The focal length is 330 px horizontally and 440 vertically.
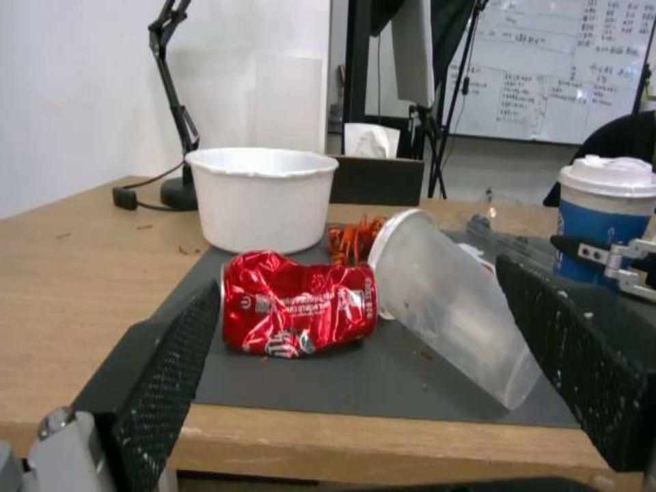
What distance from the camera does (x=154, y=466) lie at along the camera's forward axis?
0.077m

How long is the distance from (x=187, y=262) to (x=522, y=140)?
272.6 centimetres

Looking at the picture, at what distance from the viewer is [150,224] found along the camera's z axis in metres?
0.545

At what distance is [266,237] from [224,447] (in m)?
0.254

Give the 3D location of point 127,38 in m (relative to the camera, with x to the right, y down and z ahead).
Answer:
(-0.460, -0.366, 0.759)

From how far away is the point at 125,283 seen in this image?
381 millimetres

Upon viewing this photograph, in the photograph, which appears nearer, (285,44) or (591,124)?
(285,44)

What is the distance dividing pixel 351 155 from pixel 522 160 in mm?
2483

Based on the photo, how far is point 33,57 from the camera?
0.764m

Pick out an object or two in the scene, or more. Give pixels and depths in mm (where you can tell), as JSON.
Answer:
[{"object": "clear plastic cup", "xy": [451, 300]}, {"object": "crushed red can", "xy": [298, 312], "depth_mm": 283}]

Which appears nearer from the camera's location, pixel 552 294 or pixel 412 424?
pixel 552 294

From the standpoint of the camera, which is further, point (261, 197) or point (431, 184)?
point (431, 184)

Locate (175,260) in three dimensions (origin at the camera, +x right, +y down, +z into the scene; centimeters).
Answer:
(-20.1, 1.0, 44.1)

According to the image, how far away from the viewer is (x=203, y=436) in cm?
20.9

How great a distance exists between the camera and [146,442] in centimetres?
7.4

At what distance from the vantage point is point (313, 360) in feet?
0.904

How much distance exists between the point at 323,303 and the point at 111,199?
57.8cm

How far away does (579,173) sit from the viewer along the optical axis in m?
0.342
